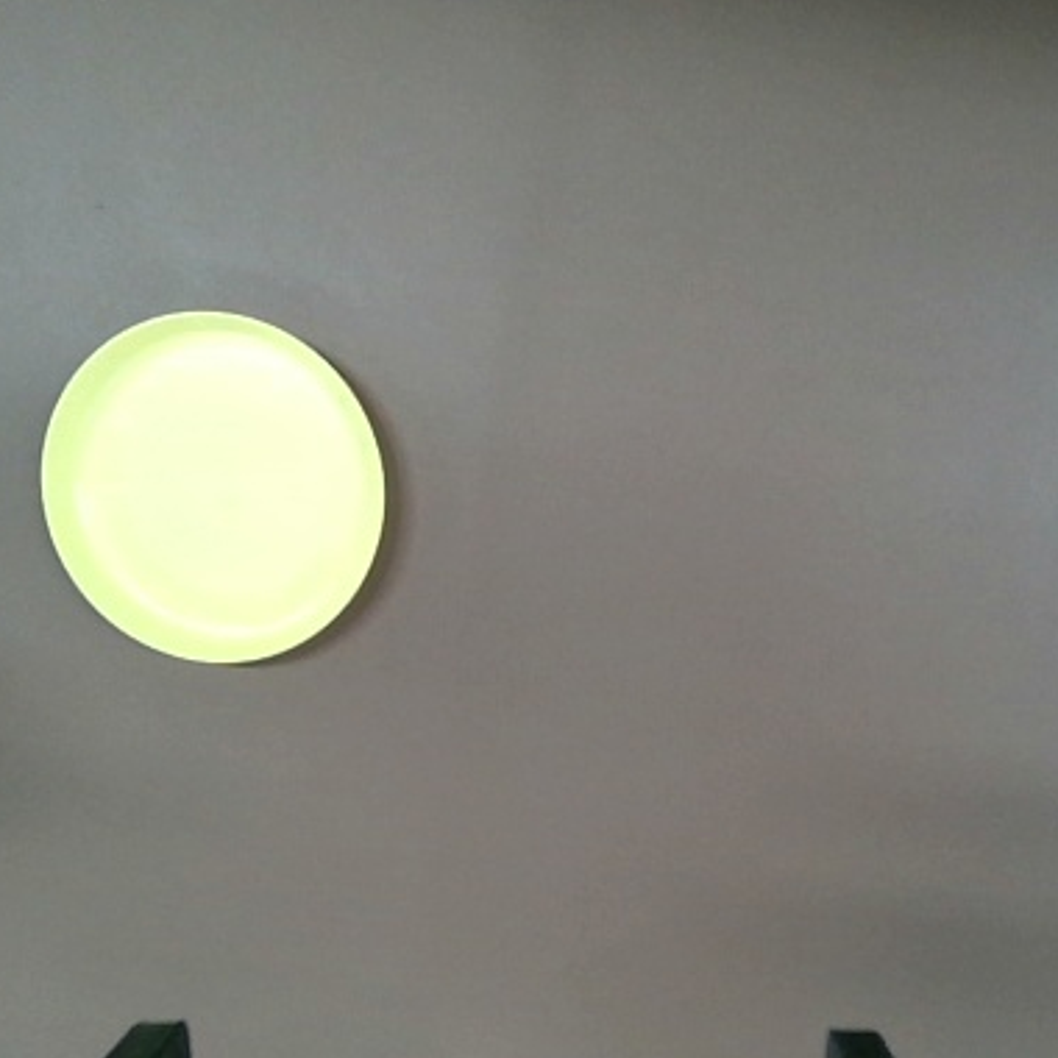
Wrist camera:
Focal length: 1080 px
(1) Ignore everything else; how wide is the yellow plate?
Solution: I'd put it at 18.5 cm.
(2) What's the camera's distance to the yellow plate?
Solution: It's roughly 58.3 cm from the lens.
